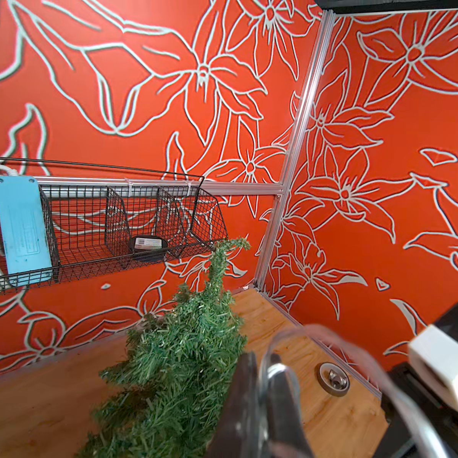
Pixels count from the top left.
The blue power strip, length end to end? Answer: 15.7 cm
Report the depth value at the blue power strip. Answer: 39.7 cm
